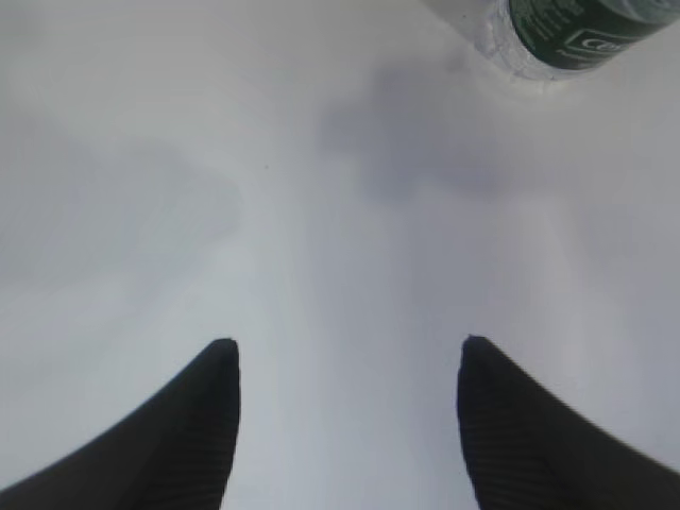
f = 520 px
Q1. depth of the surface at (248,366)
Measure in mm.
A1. ~246 millimetres

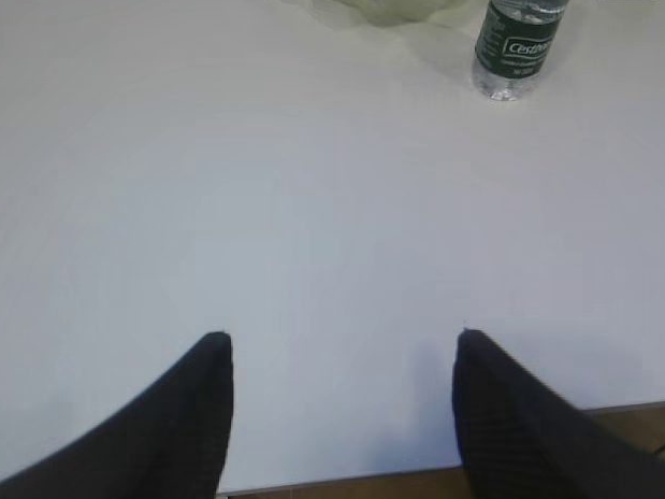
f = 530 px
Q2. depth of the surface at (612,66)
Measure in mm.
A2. ~490 millimetres

